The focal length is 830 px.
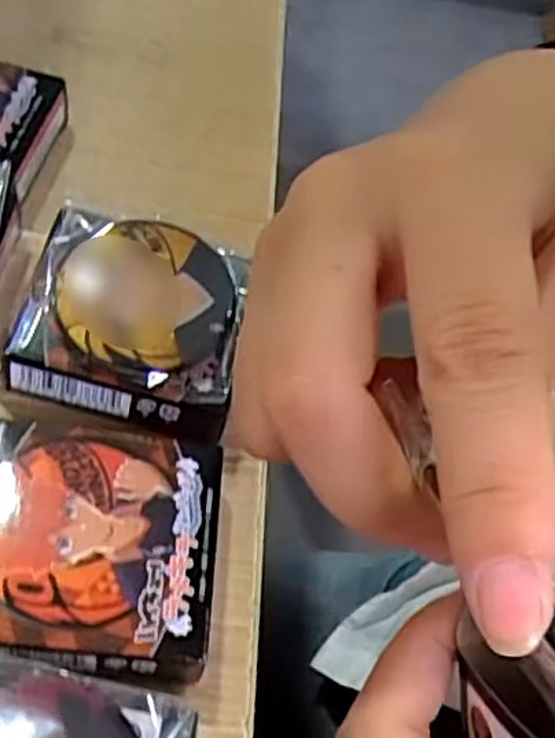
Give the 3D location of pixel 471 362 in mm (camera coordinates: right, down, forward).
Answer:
(28, -1, 120)

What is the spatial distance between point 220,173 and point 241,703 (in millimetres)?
221

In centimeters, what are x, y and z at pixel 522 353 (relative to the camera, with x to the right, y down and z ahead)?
(3.5, -0.2, 12.0)

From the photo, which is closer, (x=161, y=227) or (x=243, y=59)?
(x=161, y=227)

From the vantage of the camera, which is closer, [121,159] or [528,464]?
[528,464]

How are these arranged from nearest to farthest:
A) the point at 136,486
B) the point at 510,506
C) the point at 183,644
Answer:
the point at 510,506 < the point at 183,644 < the point at 136,486

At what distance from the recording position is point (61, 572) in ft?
0.71

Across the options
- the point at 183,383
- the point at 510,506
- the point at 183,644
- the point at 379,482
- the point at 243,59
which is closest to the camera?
the point at 510,506

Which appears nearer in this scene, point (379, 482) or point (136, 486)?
point (379, 482)

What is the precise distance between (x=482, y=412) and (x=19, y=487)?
0.492 ft

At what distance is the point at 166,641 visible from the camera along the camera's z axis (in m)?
0.21

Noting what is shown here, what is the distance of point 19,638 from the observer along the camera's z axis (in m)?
0.20

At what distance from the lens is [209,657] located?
23.2 centimetres

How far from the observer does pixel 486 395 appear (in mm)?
117

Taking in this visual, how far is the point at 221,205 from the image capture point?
13.63 inches

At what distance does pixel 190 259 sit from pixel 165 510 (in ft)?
0.28

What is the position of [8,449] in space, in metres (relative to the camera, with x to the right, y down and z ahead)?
(-0.076, 0.023, 0.234)

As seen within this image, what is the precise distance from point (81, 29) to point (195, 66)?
57 mm

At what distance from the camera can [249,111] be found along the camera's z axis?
385 millimetres

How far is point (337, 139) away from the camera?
155.4 cm

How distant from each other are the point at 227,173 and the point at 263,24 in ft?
0.36

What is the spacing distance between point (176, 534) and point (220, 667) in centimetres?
4.0

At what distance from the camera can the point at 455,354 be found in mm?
122
